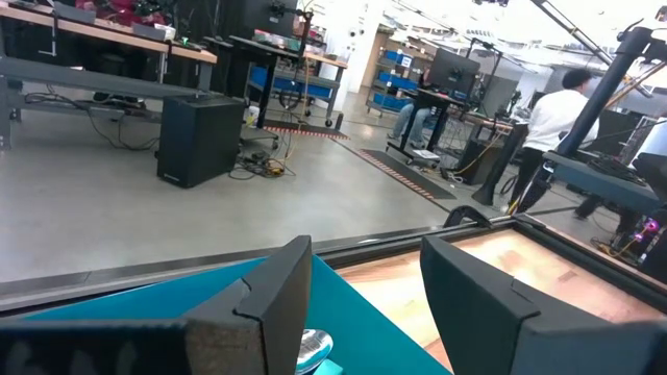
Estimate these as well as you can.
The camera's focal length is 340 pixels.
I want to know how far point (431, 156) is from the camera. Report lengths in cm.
I'd estimate 445.7 centimetres.
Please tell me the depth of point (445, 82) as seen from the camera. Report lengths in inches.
Roughly 164.9 inches from the viewpoint.
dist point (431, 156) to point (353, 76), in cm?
Close to 205.6 centimetres.
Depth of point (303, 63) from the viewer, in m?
3.454 metres or so.
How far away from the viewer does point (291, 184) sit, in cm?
Close to 277.7 centimetres.
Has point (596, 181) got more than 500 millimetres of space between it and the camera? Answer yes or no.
yes
